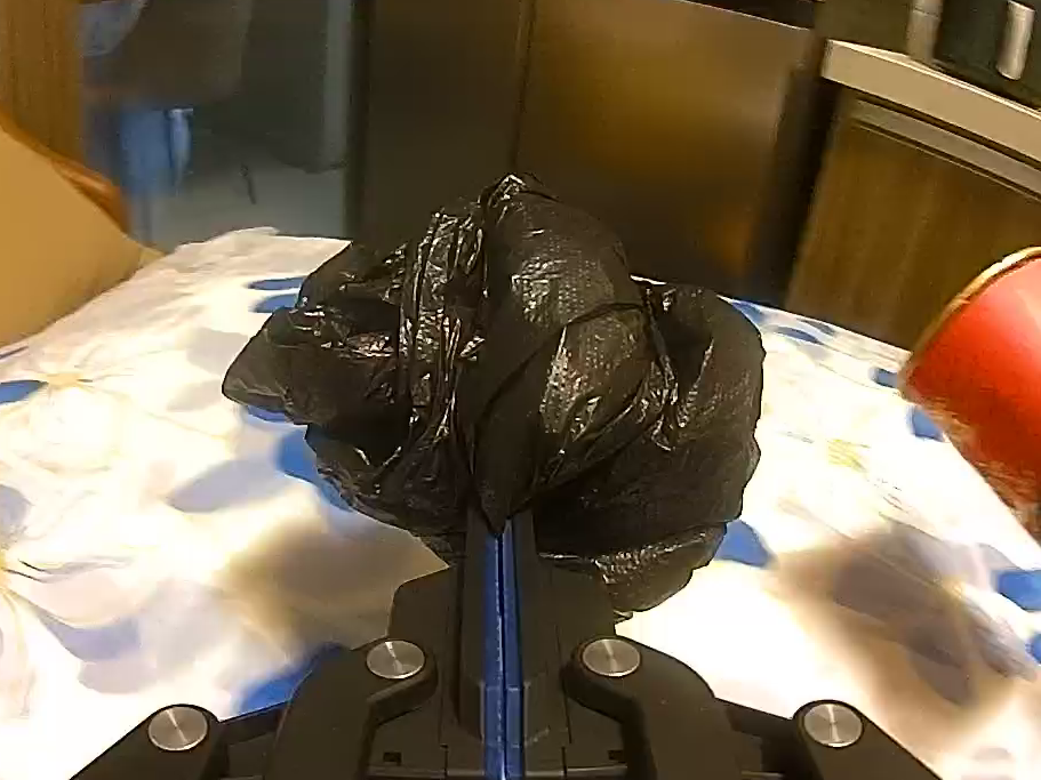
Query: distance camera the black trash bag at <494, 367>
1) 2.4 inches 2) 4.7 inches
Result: 2
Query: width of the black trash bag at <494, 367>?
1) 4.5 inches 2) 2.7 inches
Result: 2
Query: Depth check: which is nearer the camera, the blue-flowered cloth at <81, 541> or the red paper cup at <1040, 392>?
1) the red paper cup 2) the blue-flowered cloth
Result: 1
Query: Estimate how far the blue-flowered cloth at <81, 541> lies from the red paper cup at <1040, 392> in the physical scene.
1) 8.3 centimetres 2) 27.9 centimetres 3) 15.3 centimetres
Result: 2
